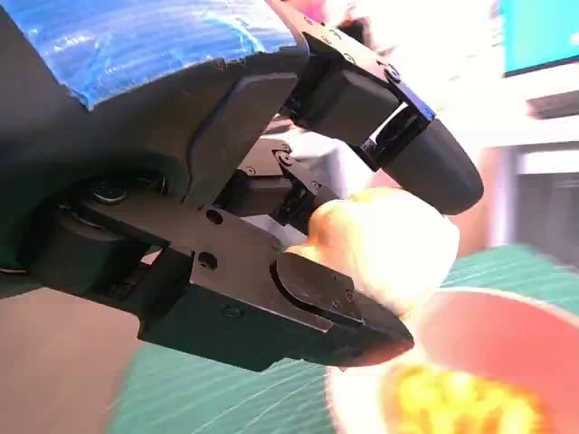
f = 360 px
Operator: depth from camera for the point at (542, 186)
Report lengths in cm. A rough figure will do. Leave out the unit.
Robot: 96
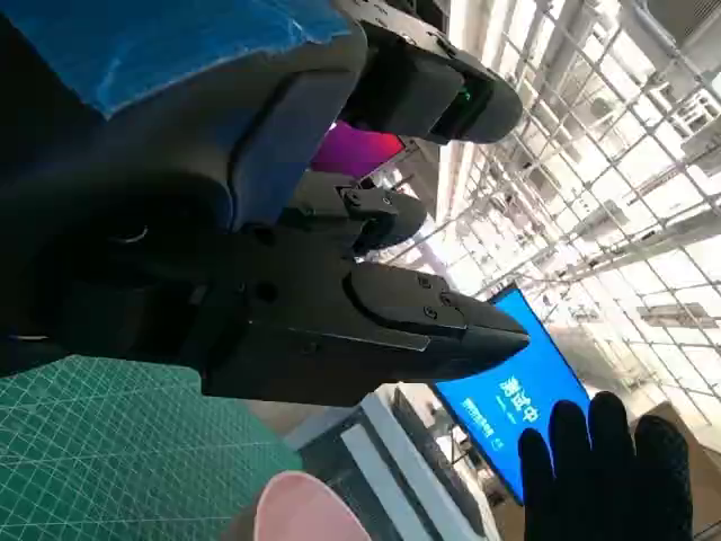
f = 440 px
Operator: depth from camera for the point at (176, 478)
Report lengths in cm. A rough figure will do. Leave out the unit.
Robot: 34
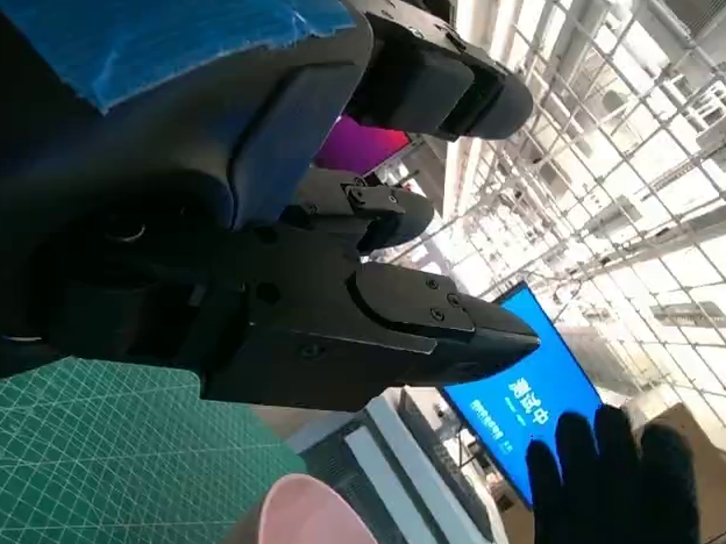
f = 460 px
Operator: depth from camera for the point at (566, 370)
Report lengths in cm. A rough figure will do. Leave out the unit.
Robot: 121
